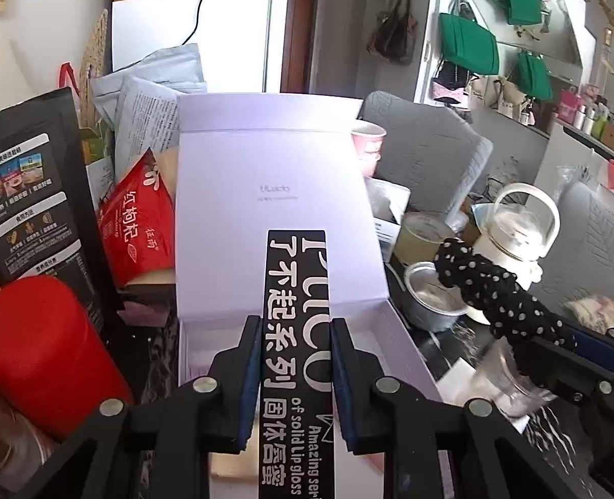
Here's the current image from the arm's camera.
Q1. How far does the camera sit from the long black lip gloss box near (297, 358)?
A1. Approx. 103mm.

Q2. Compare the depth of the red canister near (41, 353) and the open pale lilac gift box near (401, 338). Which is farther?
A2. The open pale lilac gift box.

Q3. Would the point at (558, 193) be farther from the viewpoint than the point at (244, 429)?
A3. Yes.

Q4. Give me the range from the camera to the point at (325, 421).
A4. Approx. 91mm.

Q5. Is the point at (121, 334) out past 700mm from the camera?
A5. No.

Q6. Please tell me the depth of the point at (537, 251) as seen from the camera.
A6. Approx. 312mm.

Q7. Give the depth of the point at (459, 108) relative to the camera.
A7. Approx. 1699mm.

